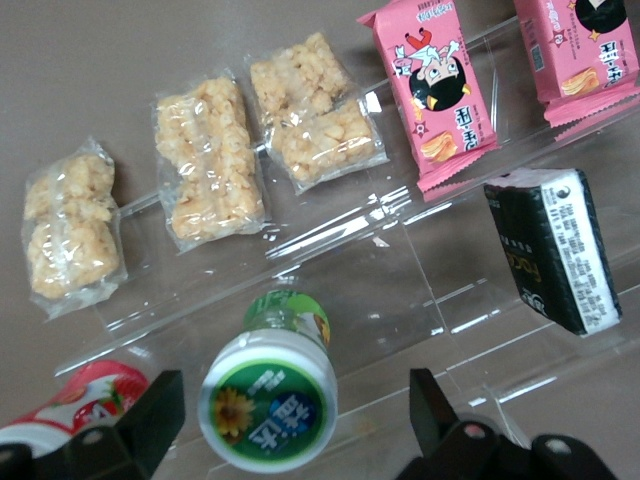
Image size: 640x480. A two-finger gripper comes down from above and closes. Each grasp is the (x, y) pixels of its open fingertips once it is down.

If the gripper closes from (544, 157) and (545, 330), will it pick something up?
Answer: Yes

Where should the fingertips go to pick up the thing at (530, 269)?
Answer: [[482, 263], [597, 210]]

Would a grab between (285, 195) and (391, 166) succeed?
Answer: Yes

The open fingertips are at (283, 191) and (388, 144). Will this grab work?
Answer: Yes

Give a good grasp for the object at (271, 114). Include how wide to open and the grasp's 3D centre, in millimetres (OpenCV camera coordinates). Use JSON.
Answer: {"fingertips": [[272, 171], [366, 80]], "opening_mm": 90, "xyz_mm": [-4, -80, 268]}

